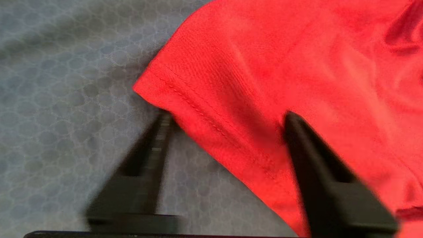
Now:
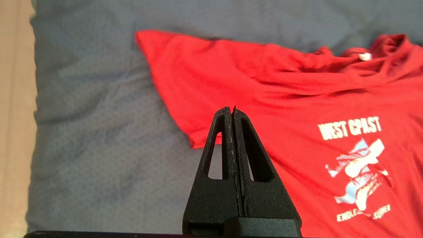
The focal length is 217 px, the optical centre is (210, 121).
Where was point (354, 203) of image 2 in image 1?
out of view
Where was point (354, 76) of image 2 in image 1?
out of view
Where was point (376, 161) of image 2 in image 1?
out of view
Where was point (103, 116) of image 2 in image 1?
out of view
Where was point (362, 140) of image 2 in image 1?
out of view
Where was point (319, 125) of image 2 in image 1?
out of view
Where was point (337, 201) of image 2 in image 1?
out of view
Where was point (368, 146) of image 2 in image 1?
out of view
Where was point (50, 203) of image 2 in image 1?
out of view
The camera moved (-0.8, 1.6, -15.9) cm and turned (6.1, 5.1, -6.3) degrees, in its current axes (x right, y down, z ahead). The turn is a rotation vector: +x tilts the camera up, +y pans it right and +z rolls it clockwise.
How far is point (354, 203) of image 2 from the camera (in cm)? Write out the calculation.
Same point in image 1: out of view, so can't triangulate
Estimated depth ≈ 34.6 cm
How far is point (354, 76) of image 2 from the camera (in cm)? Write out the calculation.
Same point in image 1: out of view, so can't triangulate
Estimated depth ≈ 32.6 cm
